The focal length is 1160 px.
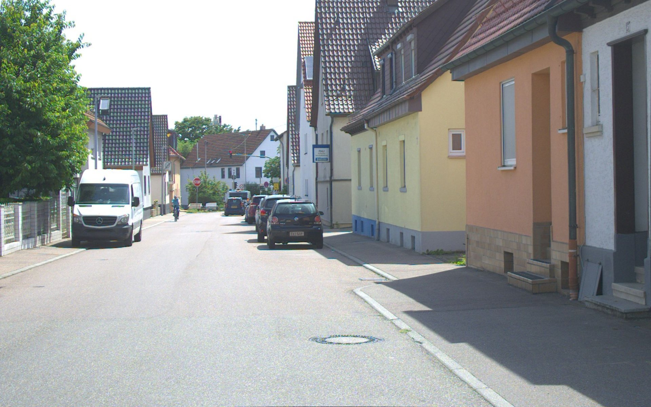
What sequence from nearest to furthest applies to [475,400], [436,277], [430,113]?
[475,400] → [436,277] → [430,113]

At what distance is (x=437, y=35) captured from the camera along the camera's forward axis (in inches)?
1256

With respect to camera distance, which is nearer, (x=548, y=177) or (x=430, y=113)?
(x=548, y=177)

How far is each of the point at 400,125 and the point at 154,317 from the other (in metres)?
19.2

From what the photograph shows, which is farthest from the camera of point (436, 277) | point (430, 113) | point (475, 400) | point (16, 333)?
point (430, 113)

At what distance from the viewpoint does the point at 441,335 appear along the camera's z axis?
40.6 feet

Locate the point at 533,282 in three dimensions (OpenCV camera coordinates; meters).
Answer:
(3.01, 1.18, 16.60)

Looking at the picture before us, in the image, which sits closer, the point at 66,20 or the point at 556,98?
the point at 556,98

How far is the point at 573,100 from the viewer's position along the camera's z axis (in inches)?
620

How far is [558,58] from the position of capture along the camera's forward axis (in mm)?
16451

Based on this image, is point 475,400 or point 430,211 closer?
point 475,400

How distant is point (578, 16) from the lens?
1489cm

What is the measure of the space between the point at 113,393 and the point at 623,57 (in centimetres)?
784

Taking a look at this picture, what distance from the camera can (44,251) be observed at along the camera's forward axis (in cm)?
3329

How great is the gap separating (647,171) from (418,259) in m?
12.5

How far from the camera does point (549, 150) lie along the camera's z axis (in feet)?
57.0

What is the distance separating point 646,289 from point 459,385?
490 cm

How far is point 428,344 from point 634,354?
219cm

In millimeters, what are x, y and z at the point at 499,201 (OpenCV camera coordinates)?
(3093, 42, 20430)

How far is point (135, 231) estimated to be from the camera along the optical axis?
37980 millimetres

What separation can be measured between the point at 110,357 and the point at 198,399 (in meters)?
2.35

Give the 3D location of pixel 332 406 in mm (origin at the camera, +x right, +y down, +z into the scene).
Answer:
(66, 1496, 8457)

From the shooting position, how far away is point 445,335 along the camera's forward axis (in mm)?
12307
